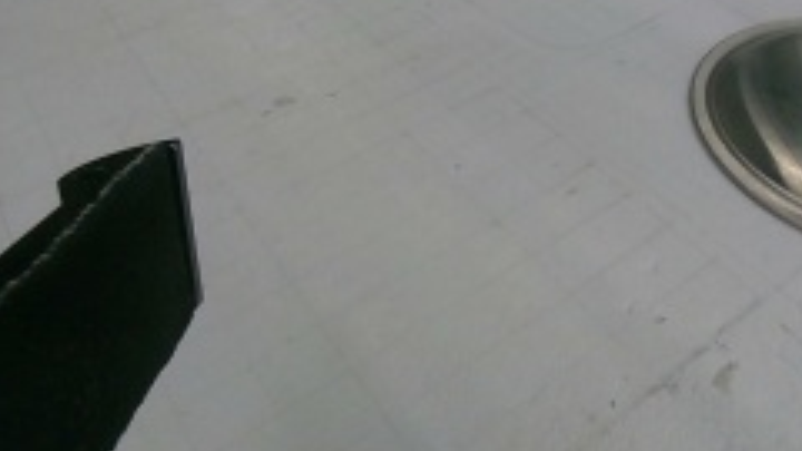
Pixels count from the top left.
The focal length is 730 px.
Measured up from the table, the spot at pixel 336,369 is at 0 centimetres.
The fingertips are 11 centimetres off the table.
